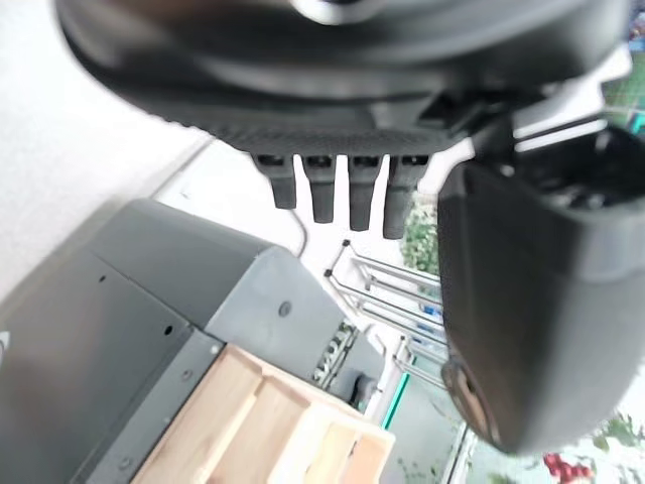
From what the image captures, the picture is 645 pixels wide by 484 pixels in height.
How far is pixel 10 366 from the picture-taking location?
1.319 feet

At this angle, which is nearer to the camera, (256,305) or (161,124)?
(256,305)

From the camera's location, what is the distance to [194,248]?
1.321ft

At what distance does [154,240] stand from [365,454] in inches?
21.27

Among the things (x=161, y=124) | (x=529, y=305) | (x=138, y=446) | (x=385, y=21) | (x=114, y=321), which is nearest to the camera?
(x=385, y=21)

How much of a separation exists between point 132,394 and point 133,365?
32 mm

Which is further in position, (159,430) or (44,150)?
(44,150)

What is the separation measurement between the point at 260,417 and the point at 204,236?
237 millimetres

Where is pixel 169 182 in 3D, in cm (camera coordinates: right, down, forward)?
(-34.2, -14.5, 62.2)

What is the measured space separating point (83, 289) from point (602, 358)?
0.561 metres

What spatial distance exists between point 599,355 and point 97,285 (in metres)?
0.536

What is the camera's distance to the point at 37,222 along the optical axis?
1.614ft

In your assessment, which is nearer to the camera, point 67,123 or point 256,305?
point 256,305

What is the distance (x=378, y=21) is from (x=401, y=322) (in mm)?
1324

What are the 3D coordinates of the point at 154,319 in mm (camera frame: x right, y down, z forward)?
(-214, 77, 358)

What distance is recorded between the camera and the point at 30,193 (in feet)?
1.557

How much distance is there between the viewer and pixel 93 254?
475 mm

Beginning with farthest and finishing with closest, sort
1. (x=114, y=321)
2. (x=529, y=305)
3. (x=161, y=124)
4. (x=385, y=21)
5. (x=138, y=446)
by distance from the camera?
1. (x=161, y=124)
2. (x=114, y=321)
3. (x=138, y=446)
4. (x=529, y=305)
5. (x=385, y=21)

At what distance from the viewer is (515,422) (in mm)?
78

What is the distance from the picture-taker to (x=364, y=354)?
0.703 meters

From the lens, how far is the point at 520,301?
0.221 ft

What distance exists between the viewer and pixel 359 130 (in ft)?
0.213

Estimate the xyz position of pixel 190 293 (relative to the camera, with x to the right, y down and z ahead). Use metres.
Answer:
(-0.174, 0.048, 0.361)
